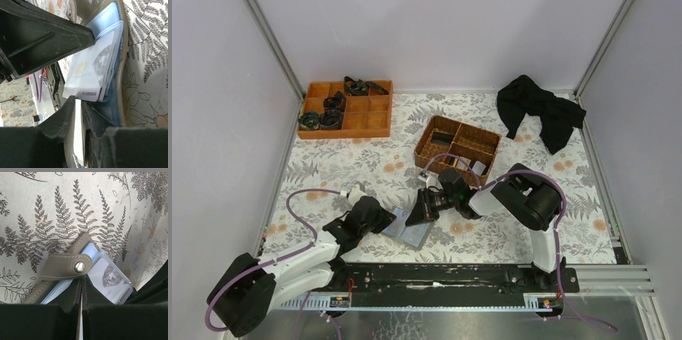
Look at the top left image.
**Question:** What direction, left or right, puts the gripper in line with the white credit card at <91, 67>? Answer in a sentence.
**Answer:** Relative to the end effector, the white credit card at <91, 67> falls on the right.

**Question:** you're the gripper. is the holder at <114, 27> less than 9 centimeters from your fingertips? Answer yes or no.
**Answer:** Yes.

